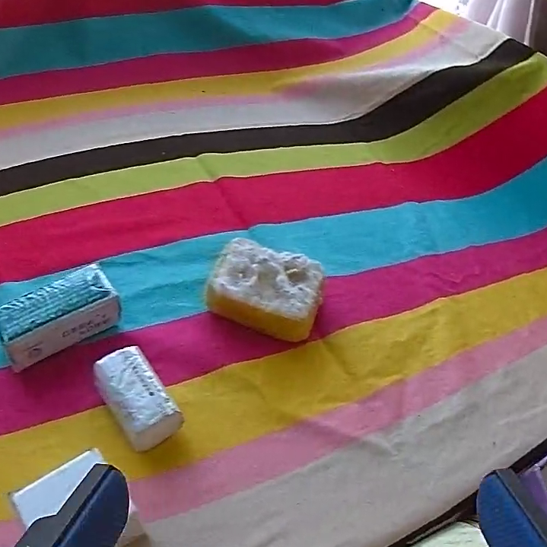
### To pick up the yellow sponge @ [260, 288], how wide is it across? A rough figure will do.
6 centimetres

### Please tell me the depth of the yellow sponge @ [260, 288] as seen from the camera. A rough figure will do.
26 centimetres

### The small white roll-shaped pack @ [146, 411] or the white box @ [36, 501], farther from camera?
the small white roll-shaped pack

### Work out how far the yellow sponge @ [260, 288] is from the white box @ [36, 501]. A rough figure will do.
16 centimetres

